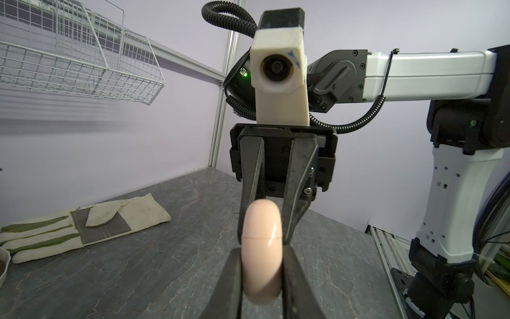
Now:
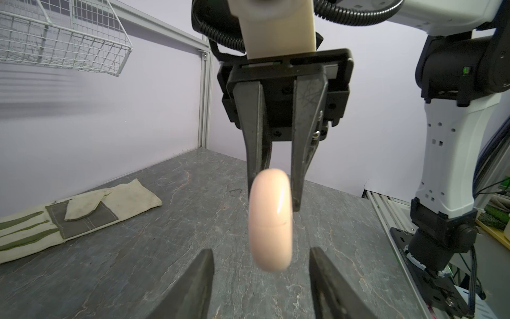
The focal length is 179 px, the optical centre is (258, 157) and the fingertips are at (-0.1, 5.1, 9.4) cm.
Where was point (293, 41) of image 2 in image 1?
[292, 116]
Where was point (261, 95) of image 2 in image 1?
[262, 148]
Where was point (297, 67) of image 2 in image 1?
[294, 133]
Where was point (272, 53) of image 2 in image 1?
[277, 122]
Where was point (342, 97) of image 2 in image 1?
[330, 162]
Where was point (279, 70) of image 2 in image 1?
[280, 132]
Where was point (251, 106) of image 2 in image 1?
[253, 155]
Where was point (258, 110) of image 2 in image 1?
[258, 159]
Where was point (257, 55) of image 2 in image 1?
[264, 122]
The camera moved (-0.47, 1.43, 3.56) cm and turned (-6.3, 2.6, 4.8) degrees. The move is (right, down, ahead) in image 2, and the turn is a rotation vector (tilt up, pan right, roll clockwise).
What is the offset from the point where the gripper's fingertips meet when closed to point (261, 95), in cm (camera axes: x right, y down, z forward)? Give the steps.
In image 1: (262, 148)
Lens distortion: small, but non-square pixels can throw off triangulation
Estimated depth: about 12.5 cm
Right of the camera: about 0.2 cm
Down from the camera: about -4.0 cm
From the fingertips = (right, down, depth) - fingertips = (0.2, -4.0, 12.5) - (-0.1, 5.1, 9.4) = (0.3, -9.1, 3.1) cm
If I closed now, would that point be between the fingertips? no
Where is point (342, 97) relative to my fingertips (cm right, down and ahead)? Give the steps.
In image 1: (330, 162)
Lens distortion: small, but non-square pixels can throw off triangulation
Estimated depth: about 14.3 cm
Right of the camera: about 6.7 cm
Down from the camera: about -4.4 cm
From the fingertips = (right, down, depth) - fingertips = (6.7, -4.4, 14.3) - (-0.1, 5.1, 9.4) = (6.8, -9.5, 4.9) cm
If I closed now, would that point be between the fingertips? no
